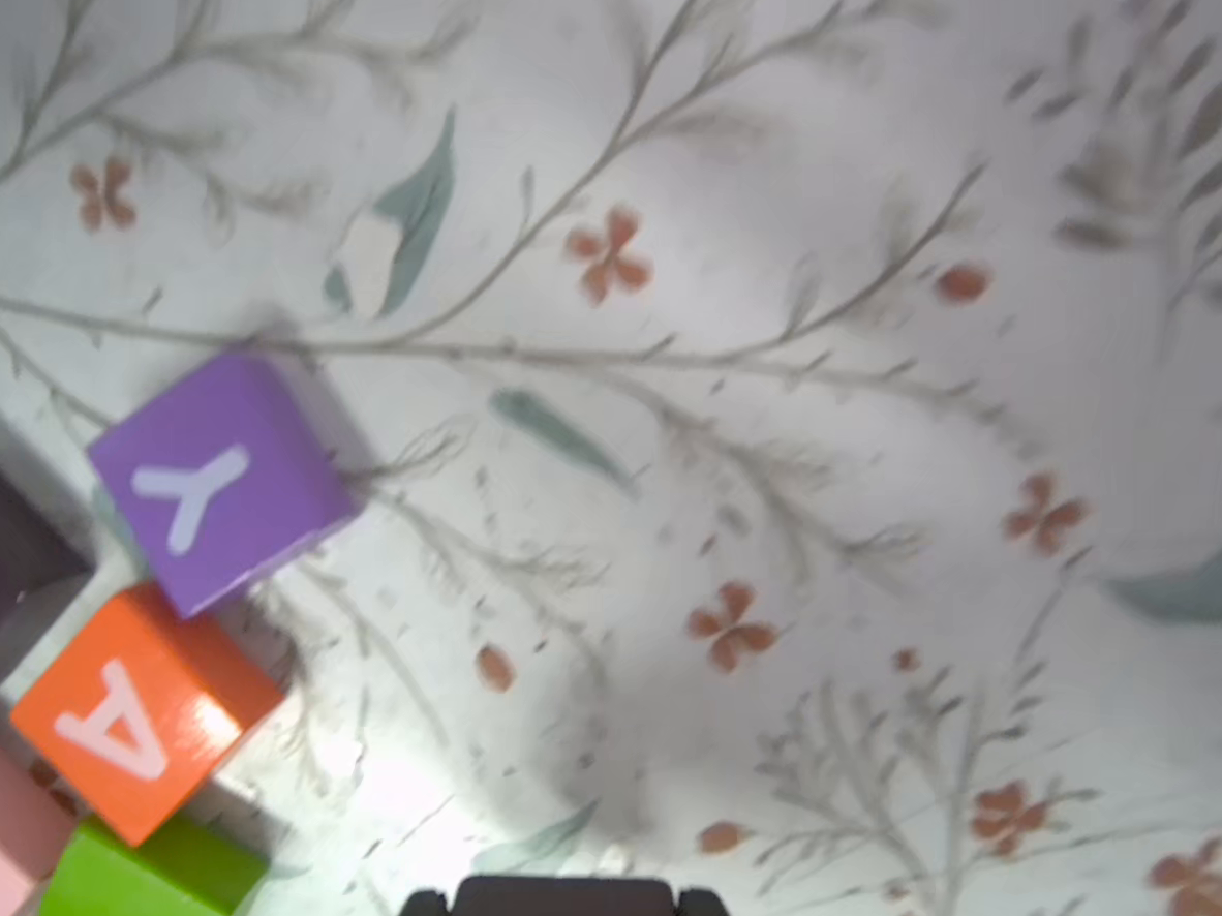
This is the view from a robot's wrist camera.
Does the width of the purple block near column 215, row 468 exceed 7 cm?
nope

